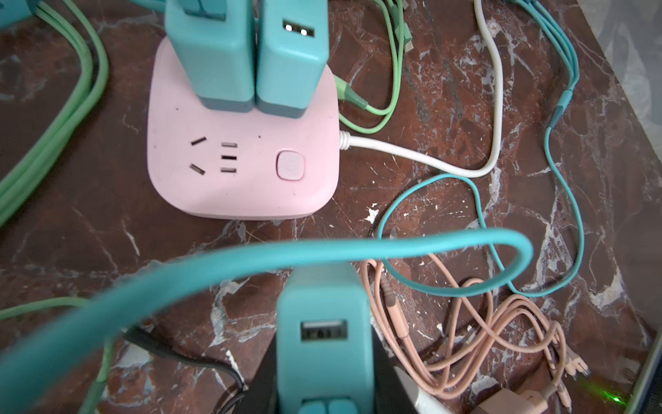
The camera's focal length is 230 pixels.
Operator: In terms of depth, which comes first from the camera: point (274, 322) or point (373, 230)? Reply in plain English.
Robot: Point (274, 322) is the nearer one.
Operator: Tell me the distance between point (193, 116) and point (274, 322). Reply in plain English.
Robot: Roughly 0.118 m in a straight line.
Operator: Distance of point (84, 265) from the lens? Reply in plain English.
Robot: Point (84, 265) sits about 0.120 m away.
Operator: What's the camera depth reading for point (195, 124)? Reply in plain English.
Robot: About 0.116 m from the camera.
Operator: What is the distance between point (84, 265) and point (373, 230), measured point to point? Reply in plain English.
Robot: ~0.169 m
Operator: What's the length of the vector from point (195, 124) to point (218, 339)? Reply in plain English.
Robot: About 0.113 m apart.
Operator: What depth does the camera see point (218, 339) at? Reply in plain English.
Robot: I'd estimate 0.134 m.
Operator: Camera distance of point (68, 50)? Reply in plain English.
Robot: That's 0.128 m.
